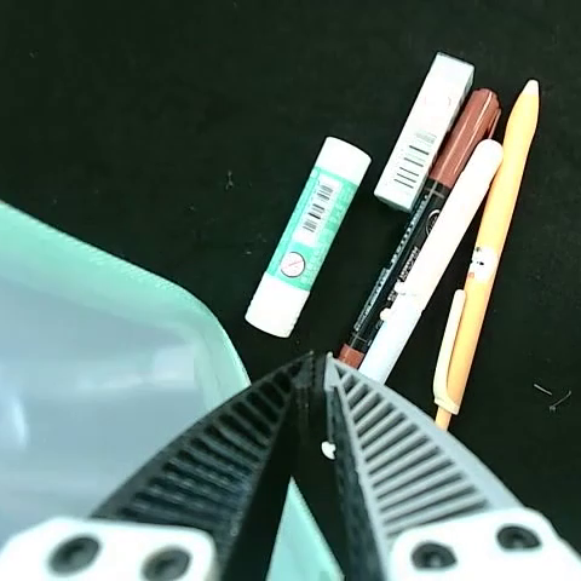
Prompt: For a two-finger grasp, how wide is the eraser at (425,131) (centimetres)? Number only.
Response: 1.7

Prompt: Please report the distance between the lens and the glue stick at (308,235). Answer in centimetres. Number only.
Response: 22.4

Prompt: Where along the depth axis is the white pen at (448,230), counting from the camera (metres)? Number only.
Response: 0.223

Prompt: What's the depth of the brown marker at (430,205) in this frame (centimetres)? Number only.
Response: 22.5

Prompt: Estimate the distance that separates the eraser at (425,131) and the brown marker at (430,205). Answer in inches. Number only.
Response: 1.2

